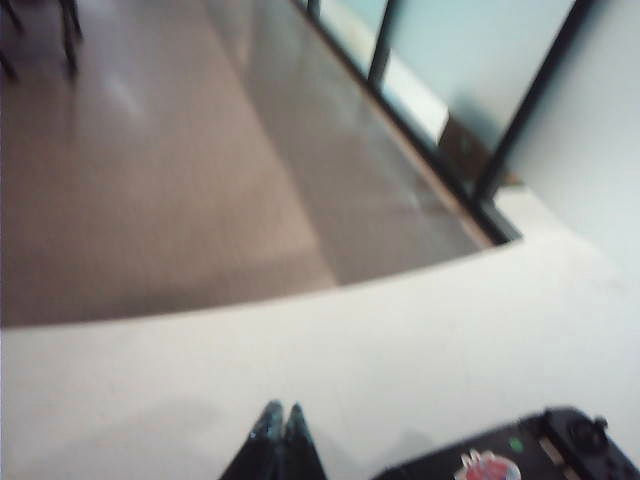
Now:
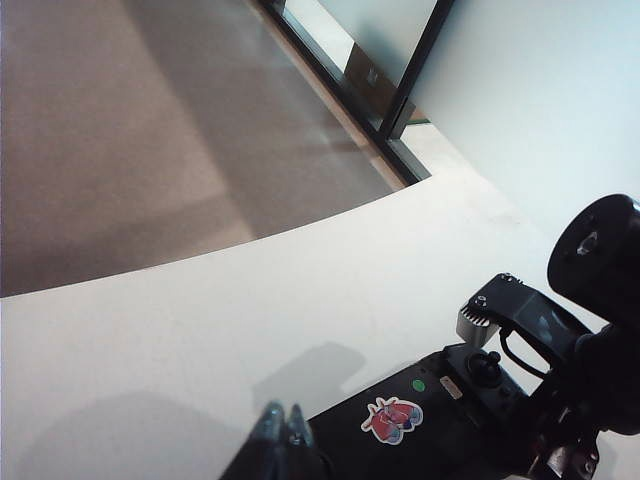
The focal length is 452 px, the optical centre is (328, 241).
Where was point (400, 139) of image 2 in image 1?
[492, 201]
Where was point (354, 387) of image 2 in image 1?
[448, 438]
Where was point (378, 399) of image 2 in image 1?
[472, 451]
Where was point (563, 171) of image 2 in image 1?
out of view
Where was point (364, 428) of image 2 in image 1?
[457, 478]
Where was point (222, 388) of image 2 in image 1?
[318, 419]
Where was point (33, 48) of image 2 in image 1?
[163, 116]
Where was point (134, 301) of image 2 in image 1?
[245, 329]
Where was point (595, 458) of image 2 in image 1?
moved
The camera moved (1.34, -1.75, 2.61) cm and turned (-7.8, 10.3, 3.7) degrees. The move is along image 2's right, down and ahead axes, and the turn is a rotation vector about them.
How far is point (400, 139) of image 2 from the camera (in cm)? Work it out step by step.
In image 1: (492, 201)
Lens distortion: small
Without the rotation = (492, 201) rotated by (7.8, -10.3, -3.7) degrees = (403, 133)
Disparity in y = 133 − 139 = -6 px, too small to triangulate
Estimated depth ≈ 193.5 cm
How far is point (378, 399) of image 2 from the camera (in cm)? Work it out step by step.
In image 1: (472, 451)
Lens distortion: small
Without the rotation = (472, 451) rotated by (7.8, -10.3, -3.7) degrees = (392, 367)
Disparity in y = 367 − 399 = -32 px
Pixels from centre = 367 − 241 = 126 px
Depth = (focal length × move down − pixels from centre × move ahead) / disparity = (452 × (-1.75) − 126 × 2.61) / (-32) = (-791 − 328.86) / (-32) = -1119.86 / (-32) = 35.0 cm
